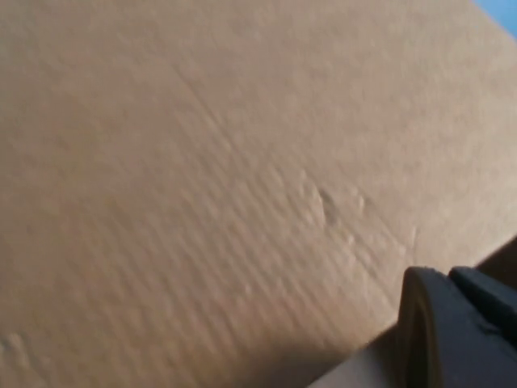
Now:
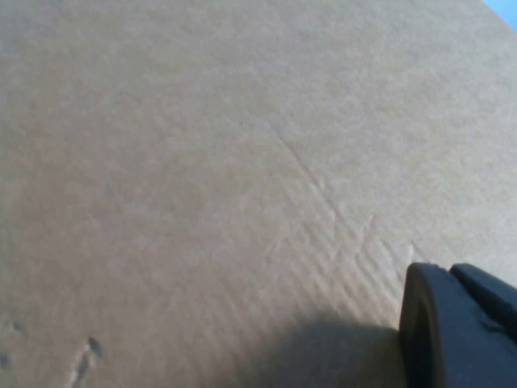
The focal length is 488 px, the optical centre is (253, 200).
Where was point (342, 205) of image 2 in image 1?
[238, 135]
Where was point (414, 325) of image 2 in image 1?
on the gripper
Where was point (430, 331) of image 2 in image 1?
on the gripper
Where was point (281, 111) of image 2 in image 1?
[181, 50]
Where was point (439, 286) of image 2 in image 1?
on the gripper
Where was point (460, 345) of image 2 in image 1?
on the gripper
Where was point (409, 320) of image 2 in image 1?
on the gripper
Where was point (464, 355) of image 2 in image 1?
on the gripper
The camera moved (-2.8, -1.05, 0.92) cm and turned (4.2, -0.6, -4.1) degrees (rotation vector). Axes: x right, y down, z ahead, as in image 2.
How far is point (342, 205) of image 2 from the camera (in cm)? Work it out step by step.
Same point in image 1: (238, 135)
Lens distortion: small
With the camera's turn undone = (238, 135) rotated by (-4.2, 0.6, 4.1) degrees = (247, 170)
Parallax in x = 247 − 342 = -95 px
Pixels from centre = 247 − 253 = -6 px
Depth = (focal length × move right − pixels from centre × move ahead) / parallax = (488 × (-2.8) − (-6) × 0.92) / (-95) = (-1366.4 − (-5.52)) / (-95) = -1360.88 / (-95) = 14.3 cm
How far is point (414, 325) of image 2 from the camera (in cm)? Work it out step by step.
Same point in image 1: it moves with the camera, so can't triangulate
Estimated depth ≈ 10.7 cm
